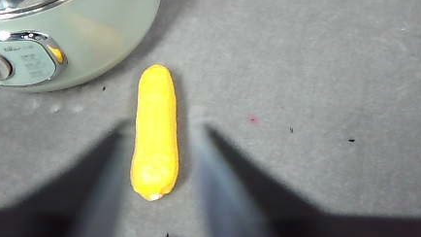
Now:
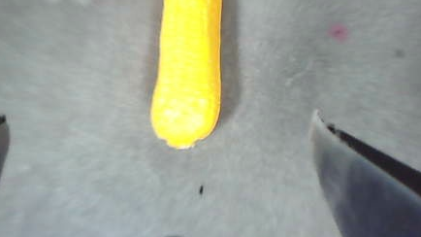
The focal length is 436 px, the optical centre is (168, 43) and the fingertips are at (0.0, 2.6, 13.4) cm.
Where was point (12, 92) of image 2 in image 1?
[19, 179]
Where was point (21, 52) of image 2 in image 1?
[28, 150]
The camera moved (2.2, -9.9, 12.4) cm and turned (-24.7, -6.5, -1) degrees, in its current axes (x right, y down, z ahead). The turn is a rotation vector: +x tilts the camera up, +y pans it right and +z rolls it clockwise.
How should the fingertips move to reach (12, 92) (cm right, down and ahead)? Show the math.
In image 1: (19, 179)
Lens distortion: small
Without the rotation = (19, 179) rotated by (24.7, 6.5, 1) degrees = (77, -17)
Shift in y = -17 − 92 = -109 px
Pixels from centre = -17 − 43 = -60 px
Depth = (focal length × move down − pixels from centre × move ahead) ÷ shift = (436 × (-9.9) − (-60) × 12.4) ÷ (-109) = (-4316.4 − (-744)) ÷ (-109) = -3572.4 ÷ (-109) = 32.8 cm
Right of the camera = (x − centre x) × depth ÷ focal length = (12 − 168) × 32.8 ÷ 436 = -11.7 cm
Down from the camera = (y − centre y) × depth ÷ focal length = (92 − 43) × 32.8 ÷ 436 = 3.7 cm
From the fingertips = (right, down, depth) − fingertips = (-11.7, 3.7, 32.8) − (0.0, 2.6, 13.4) = (-11.7, 1.1, 19.4) cm
Between the fingers? no
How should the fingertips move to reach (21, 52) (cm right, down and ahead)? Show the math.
In image 1: (28, 150)
Lens distortion: small
Without the rotation = (28, 150) rotated by (24.7, 6.5, 1) degrees = (82, -44)
Shift in y = -44 − 52 = -96 px
Pixels from centre = -44 − 43 = -87 px
Depth = (focal length × move down − pixels from centre × move ahead) ÷ shift = (436 × (-9.9) − (-87) × 12.4) ÷ (-96) = (-4316.4 − (-1078.8)) ÷ (-96) = -3237.6 ÷ (-96) = 33.7 cm
Right of the camera = (x − centre x) × depth ÷ focal length = (21 − 168) × 33.7 ÷ 436 = -11.4 cm
Down from the camera = (y − centre y) × depth ÷ focal length = (52 − 43) × 33.7 ÷ 436 = 0.7 cm
From the fingertips = (right, down, depth) − fingertips = (-11.4, 0.7, 33.7) − (0.0, 2.6, 13.4) = (-11.4, -1.9, 20.3) cm
Between the fingers? no
